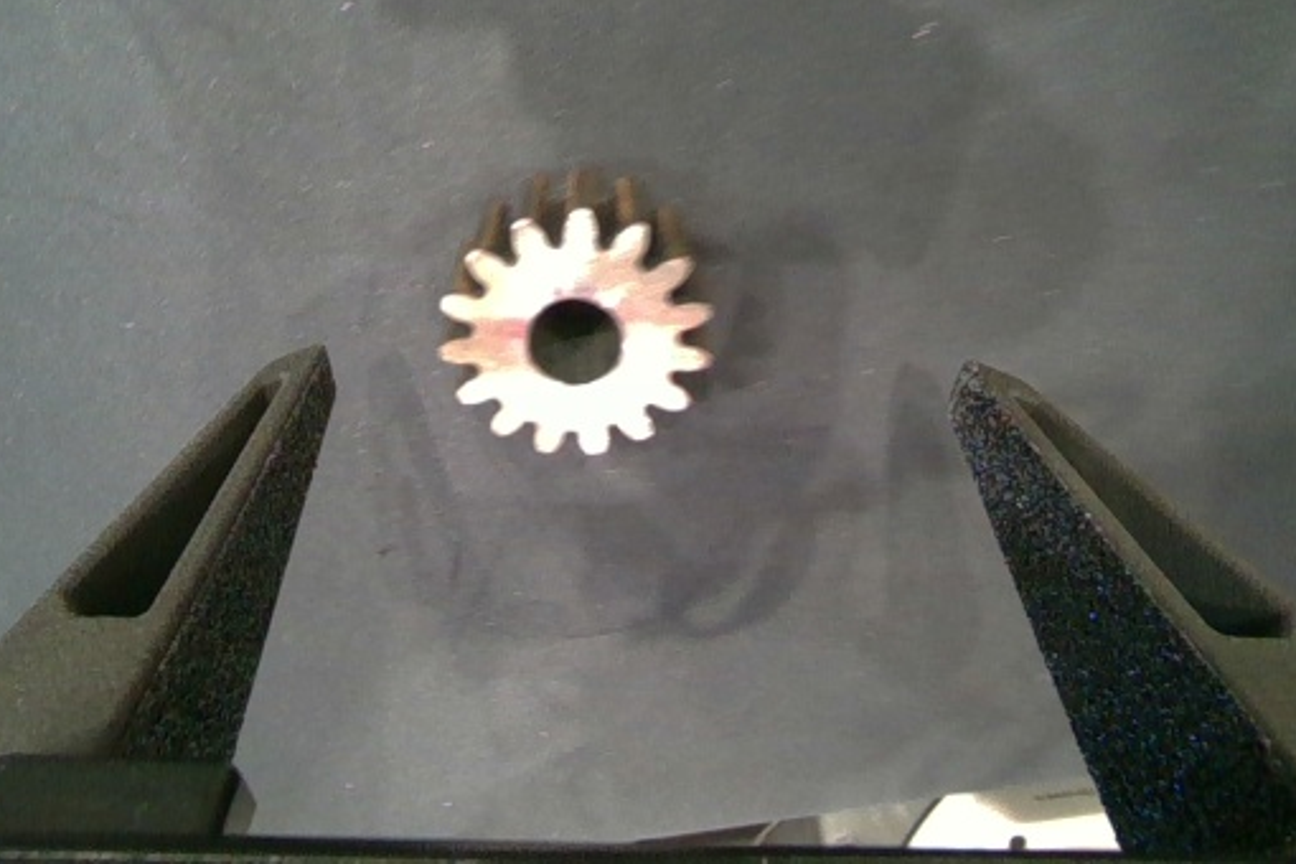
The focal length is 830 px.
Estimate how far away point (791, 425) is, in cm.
16.5
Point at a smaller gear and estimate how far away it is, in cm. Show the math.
Pixel: (578, 283)
Edges: (459, 363), (686, 273)
Size in the image = √((686 - 459)² + (363 - 273)²) = 244 px
Real size ≈ 3.7 cm
Depth = focal length · real size / size in the image = 830 · 3.7 / 244 = 12.6 cm
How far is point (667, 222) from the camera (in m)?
0.136
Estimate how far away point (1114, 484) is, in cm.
9.8
